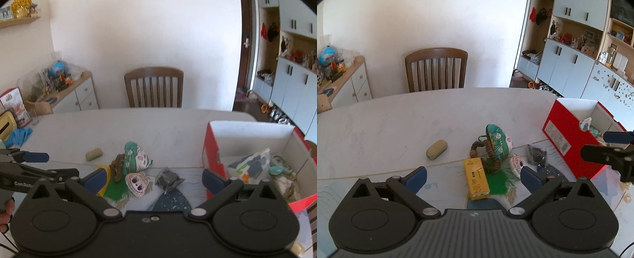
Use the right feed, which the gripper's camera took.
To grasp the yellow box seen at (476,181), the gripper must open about 3.4 cm.
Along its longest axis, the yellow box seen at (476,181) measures 7.5 cm.
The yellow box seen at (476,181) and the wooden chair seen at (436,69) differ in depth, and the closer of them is the yellow box.
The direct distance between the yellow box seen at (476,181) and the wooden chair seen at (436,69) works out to 99.1 cm.
